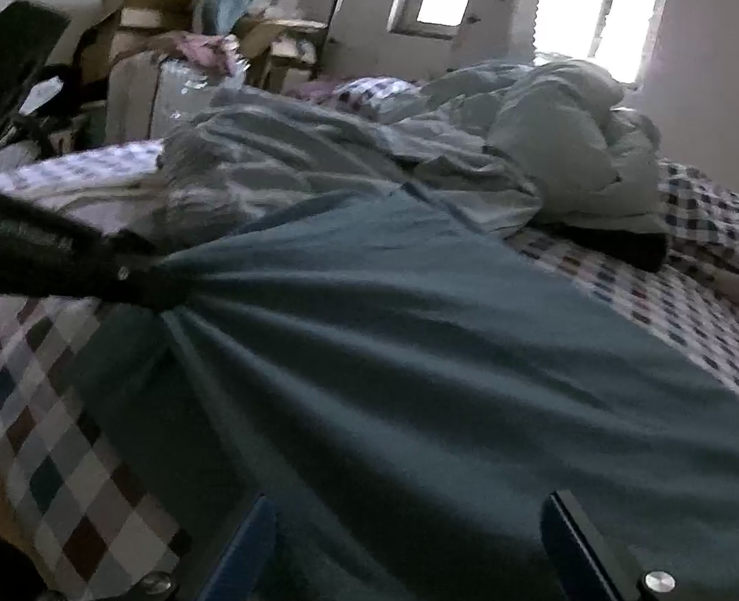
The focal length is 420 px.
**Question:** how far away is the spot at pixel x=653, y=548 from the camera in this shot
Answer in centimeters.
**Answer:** 10.9 centimeters

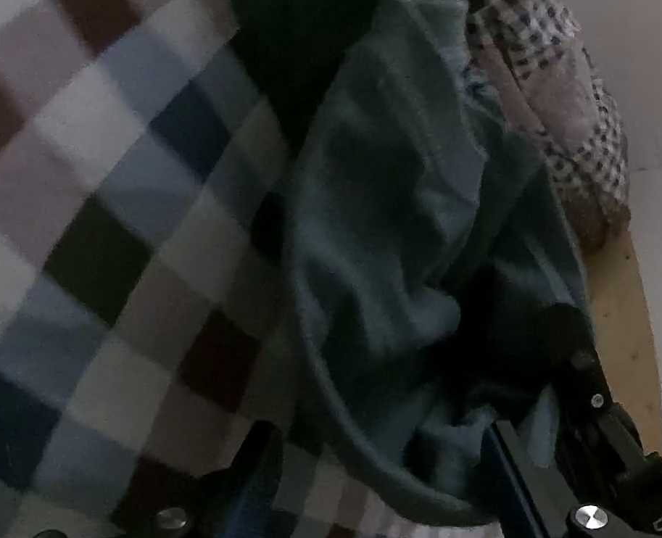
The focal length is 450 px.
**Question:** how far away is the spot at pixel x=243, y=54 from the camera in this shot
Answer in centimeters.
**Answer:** 14.3 centimeters

